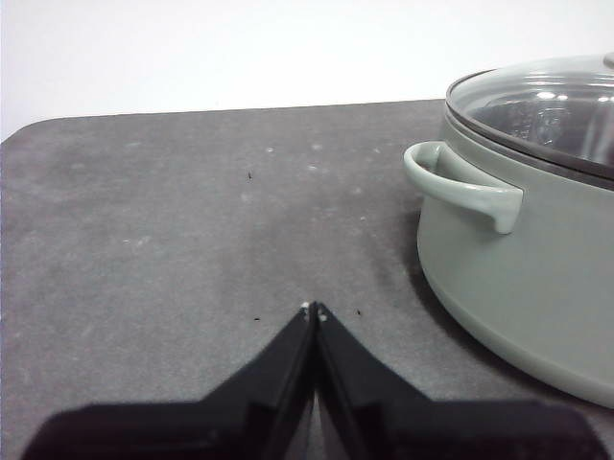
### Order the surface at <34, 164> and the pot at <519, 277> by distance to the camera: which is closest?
the pot at <519, 277>

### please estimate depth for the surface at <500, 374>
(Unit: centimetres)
roughly 26.4 cm

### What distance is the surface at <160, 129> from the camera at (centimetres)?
roughly 65.6 cm

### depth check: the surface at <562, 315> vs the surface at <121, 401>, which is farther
the surface at <121, 401>

